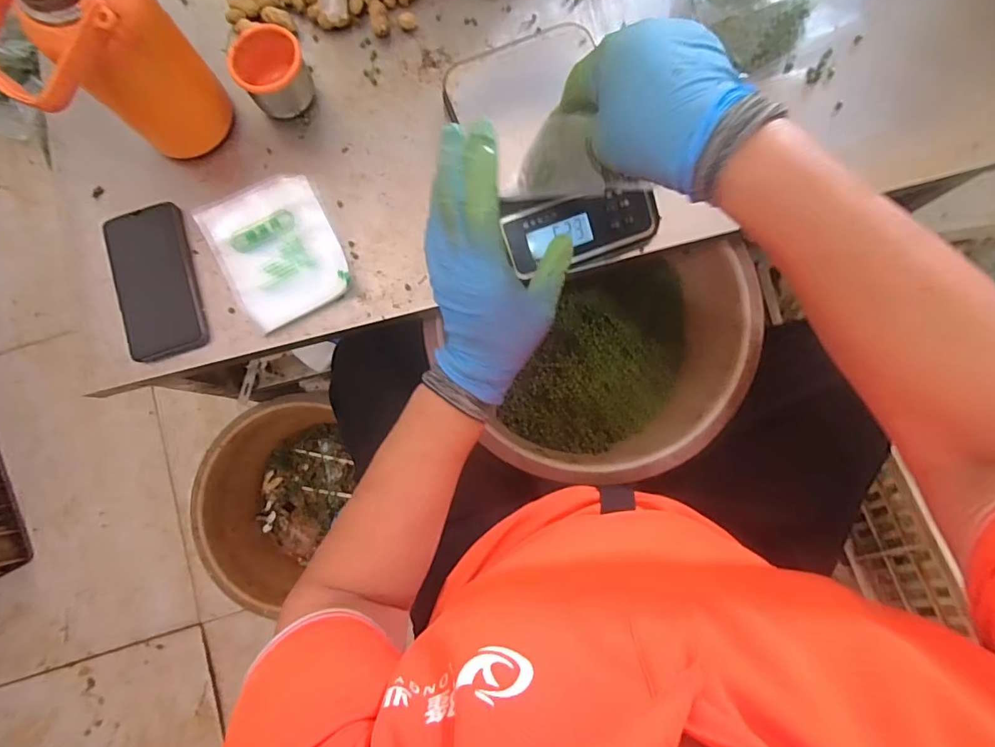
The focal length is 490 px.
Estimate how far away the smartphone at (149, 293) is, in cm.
49.3
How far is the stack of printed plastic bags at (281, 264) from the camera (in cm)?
48.6
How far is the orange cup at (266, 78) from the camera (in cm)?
49.6
